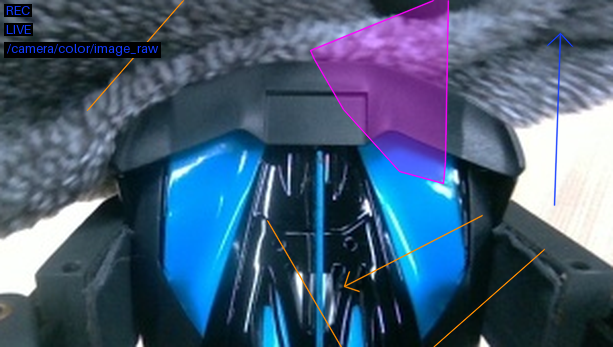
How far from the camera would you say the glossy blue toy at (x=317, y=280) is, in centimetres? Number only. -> 7.4
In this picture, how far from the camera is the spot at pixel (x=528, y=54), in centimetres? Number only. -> 7.9
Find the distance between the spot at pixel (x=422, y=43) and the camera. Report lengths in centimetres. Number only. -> 7.5
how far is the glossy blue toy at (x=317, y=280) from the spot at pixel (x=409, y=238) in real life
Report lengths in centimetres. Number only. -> 1.7
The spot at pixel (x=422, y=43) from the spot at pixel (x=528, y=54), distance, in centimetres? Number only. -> 1.9
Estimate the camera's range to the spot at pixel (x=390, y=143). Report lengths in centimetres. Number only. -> 7.5
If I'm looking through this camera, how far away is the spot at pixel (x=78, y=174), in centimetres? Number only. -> 7.6
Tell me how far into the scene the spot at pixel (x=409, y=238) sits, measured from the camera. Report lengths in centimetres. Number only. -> 7.5
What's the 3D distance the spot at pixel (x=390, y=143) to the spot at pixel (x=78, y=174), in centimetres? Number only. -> 5.5
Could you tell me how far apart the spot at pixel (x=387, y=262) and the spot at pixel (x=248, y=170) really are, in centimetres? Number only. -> 2.8
